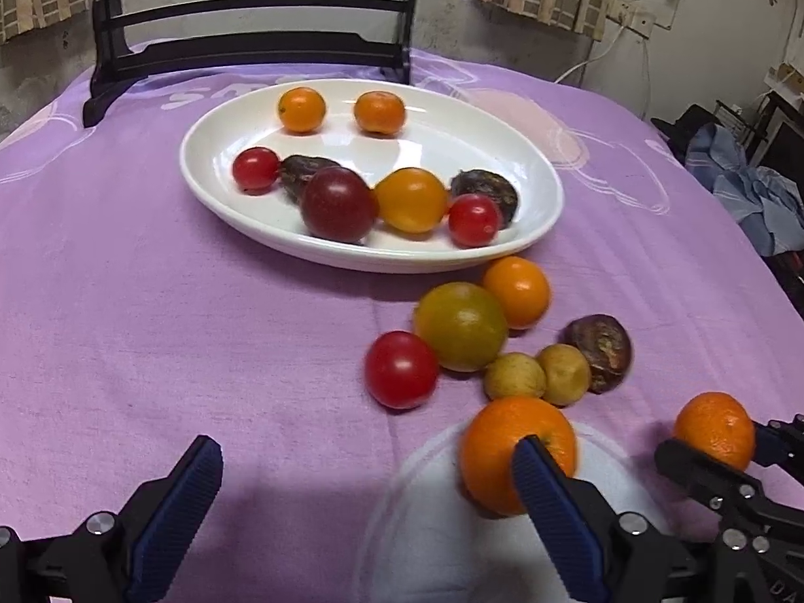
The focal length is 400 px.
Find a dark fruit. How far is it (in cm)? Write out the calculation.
Location: (337, 205)
Edges: (303, 192), (376, 217)
Size in pixels = sqrt((376 - 303)^2 + (217 - 192)^2) = 77 px
Real size ≈ 3.8 cm
Depth = focal length * real size / size in pixels = 400 * 3.8 / 77 = 19.7 cm
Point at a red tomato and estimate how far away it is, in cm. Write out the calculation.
Location: (399, 362)
Edges: (369, 350), (432, 392)
Size in pixels = sqrt((432 - 369)^2 + (392 - 350)^2) = 76 px
Real size ≈ 2.9 cm
Depth = focal length * real size / size in pixels = 400 * 2.9 / 76 = 15.3 cm
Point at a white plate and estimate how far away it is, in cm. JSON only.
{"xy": [446, 135], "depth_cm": 31.1}
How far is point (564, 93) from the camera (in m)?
0.459
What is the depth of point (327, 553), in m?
0.125
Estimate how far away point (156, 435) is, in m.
0.142
